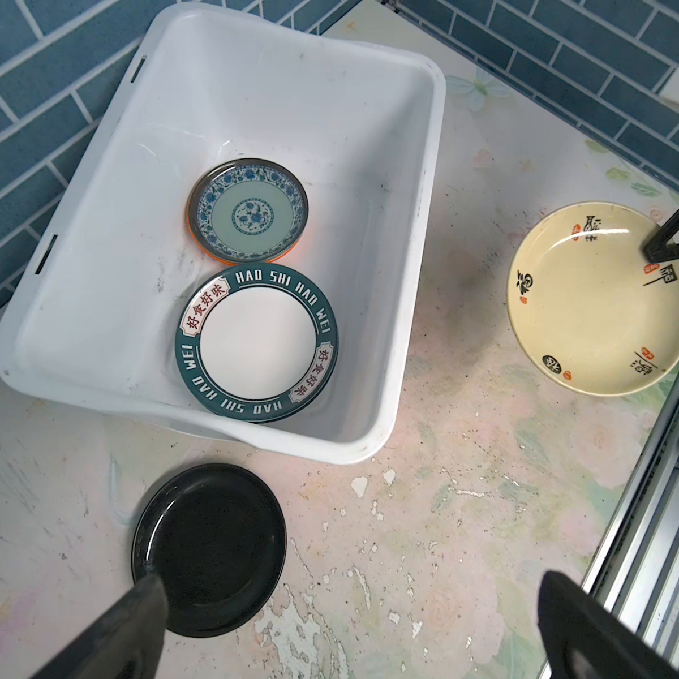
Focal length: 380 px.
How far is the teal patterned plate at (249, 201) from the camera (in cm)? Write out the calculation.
Real size ≈ 15.0 cm
Opposite edges: (186, 211), (308, 211)
Size in pixels = 308 − 186 = 122 px
Distance = focal length × real size ÷ size in pixels = 380 × 15.0 ÷ 122 = 46.7 cm
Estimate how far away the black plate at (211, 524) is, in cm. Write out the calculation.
Real size ≈ 15.0 cm
Opposite edges: (167, 483), (255, 613)
Size in pixels = √((255 − 167)² + (613 − 483)²) = 157 px
Distance = focal length × real size ÷ size in pixels = 380 × 15.0 ÷ 157 = 36.3 cm
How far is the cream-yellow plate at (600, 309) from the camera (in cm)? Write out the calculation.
Real size ≈ 13.0 cm
Opposite edges: (528, 356), (647, 263)
Size in pixels = √((647 − 528)² + (356 − 263)²) = 151 px
Distance = focal length × real size ÷ size in pixels = 380 × 13.0 ÷ 151 = 32.7 cm
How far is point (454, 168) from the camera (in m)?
0.559
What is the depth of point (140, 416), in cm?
29.1
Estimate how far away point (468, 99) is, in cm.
60.2
